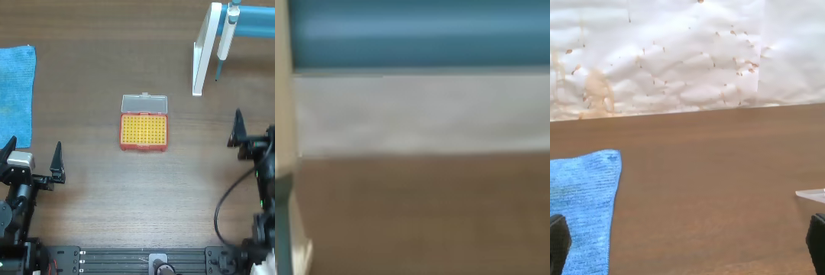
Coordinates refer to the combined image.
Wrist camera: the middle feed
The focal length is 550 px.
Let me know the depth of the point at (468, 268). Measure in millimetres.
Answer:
445 millimetres
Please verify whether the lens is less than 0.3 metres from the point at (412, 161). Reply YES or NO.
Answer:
NO
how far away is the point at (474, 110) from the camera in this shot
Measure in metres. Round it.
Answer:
0.59 metres
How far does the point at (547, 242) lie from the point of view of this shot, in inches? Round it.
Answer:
19 inches
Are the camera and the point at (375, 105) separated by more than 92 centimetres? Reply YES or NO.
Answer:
NO
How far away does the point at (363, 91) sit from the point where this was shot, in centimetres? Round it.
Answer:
58 centimetres
